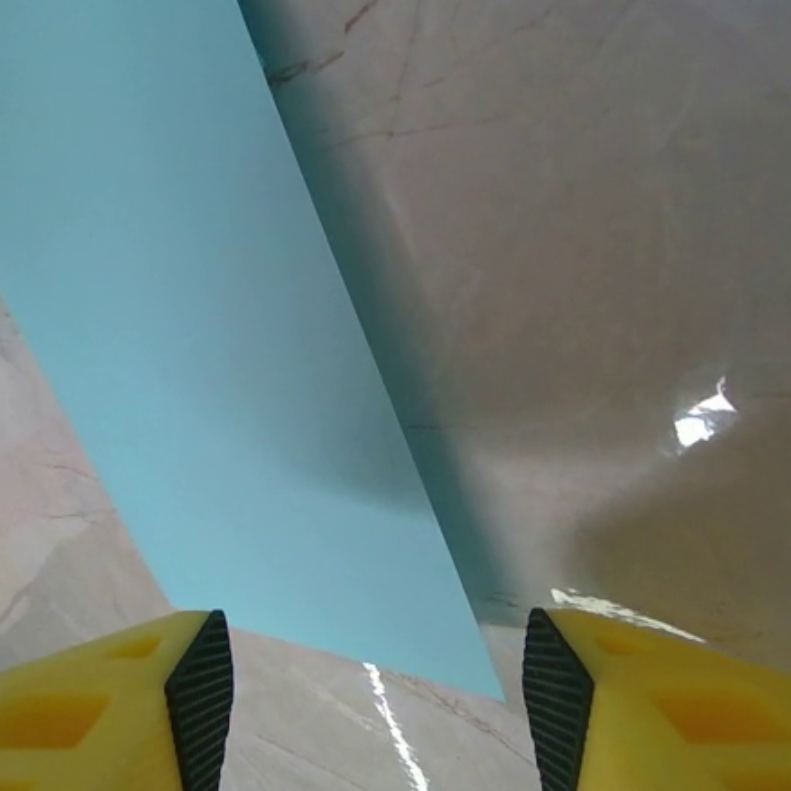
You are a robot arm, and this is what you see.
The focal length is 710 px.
horizontal and vertical fingertip correction for the teal paper seen at (78, 91)	left 4.5 cm; up 6.4 cm
forward gap from the jaw tips along the gripper's axis to the teal paper seen at (78, 91)	4.6 cm
